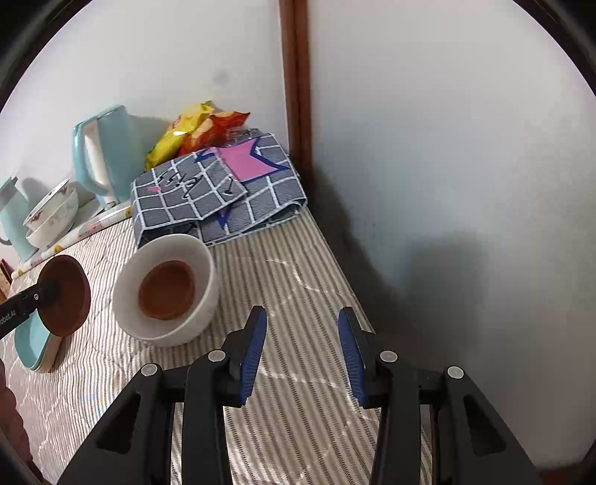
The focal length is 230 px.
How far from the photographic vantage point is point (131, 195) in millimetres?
287

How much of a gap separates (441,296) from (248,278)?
250 millimetres

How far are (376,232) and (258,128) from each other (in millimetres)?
398

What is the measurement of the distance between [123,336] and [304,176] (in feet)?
1.893

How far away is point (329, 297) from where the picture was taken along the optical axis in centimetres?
24.5

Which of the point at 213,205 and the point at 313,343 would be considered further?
the point at 213,205

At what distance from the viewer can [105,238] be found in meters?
0.315

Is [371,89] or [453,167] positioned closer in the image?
[453,167]

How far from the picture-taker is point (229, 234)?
300 millimetres

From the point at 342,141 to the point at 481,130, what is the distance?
0.977 feet

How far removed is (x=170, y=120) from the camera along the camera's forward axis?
0.414 metres

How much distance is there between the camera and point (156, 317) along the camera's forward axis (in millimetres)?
192

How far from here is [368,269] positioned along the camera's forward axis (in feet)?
1.513

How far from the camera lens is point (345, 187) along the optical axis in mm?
456

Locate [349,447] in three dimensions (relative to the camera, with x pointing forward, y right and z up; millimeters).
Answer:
(144, 41, -168)

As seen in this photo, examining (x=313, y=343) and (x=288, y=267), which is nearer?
(x=313, y=343)

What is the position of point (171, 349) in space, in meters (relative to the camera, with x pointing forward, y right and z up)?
(0.202, -0.140, -0.101)

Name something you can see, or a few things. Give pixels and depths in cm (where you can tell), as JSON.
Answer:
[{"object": "white bowl", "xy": [201, 253], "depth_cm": 21.8}, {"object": "wall", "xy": [447, 186], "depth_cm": 20.8}, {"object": "held brown dish", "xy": [70, 302]}, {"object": "teal plates", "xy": [34, 347]}]
